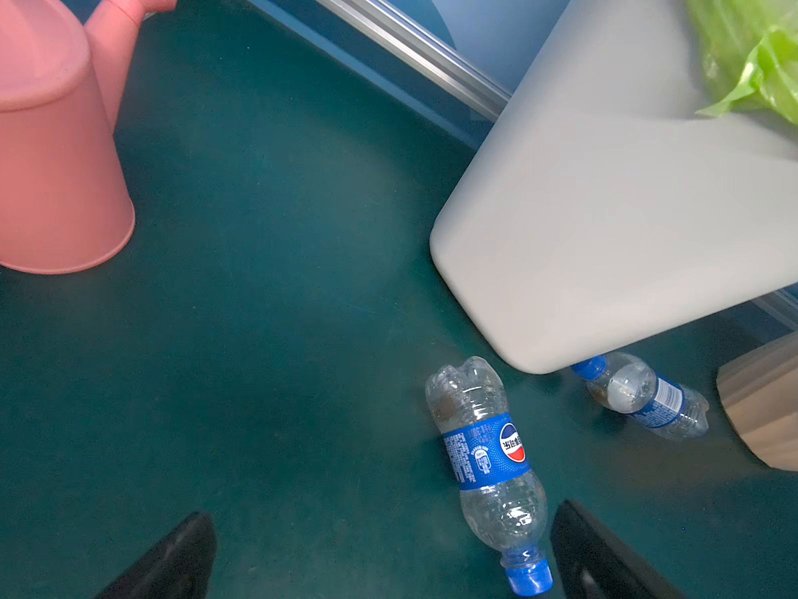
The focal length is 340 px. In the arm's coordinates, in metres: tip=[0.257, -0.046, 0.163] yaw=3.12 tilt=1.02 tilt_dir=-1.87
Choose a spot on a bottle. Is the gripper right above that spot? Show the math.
Bottle: at (502, 491)
Going straight down, the gripper lands at: (278, 527)
Error right in the picture ~ 0.144 m
Error up in the picture ~ 0.019 m
Picture right, in the arm's axes = (cos(yaw), sin(yaw)) = (cos(3.12), sin(3.12)) = (-1.000, 0.022)
Picture up, in the arm's axes = (-sin(yaw), cos(yaw)) = (-0.022, -1.000)
Move = error right * picture right + error up * picture up = 0.144 * (-1.000, 0.022) + 0.019 * (-0.022, -1.000) = (-0.144, -0.016) m
Goal = tip + move = (0.257, -0.046) + (-0.144, -0.016) = (0.113, -0.062) m
Length of the move = sqrt((-0.144)**2 + (-0.016)**2) = 0.145 m
Lined up (within 0.02 m)? 0.145 >= 0.02, so no
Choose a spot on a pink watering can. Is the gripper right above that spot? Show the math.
Pink watering can: at (13, 78)
Going straight down, the gripper lands at: (278, 527)
Error right in the picture ~ -0.151 m
Error up in the picture ~ 0.160 m
Picture right, in the arm's axes = (cos(yaw), sin(yaw)) = (cos(3.12), sin(3.12)) = (-1.000, 0.022)
Picture up, in the arm's axes = (-sin(yaw), cos(yaw)) = (-0.022, -1.000)
Move = error right * picture right + error up * picture up = -0.151 * (-1.000, 0.022) + 0.160 * (-0.022, -1.000) = (0.147, -0.163) m
Goal = tip + move = (0.257, -0.046) + (0.147, -0.163) = (0.404, -0.209) m
Length of the move = sqrt(0.147**2 + (-0.163)**2) = 0.219 m
Lined up (within 0.02 m)? 0.219 >= 0.02, so no
